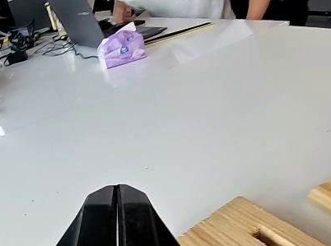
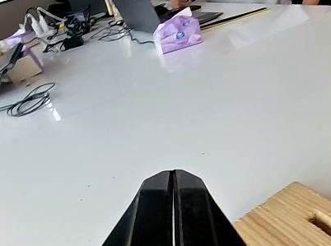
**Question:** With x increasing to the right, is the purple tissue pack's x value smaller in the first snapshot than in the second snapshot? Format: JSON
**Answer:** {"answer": "yes"}

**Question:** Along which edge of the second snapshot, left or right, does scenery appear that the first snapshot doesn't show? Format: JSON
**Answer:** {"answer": "left"}

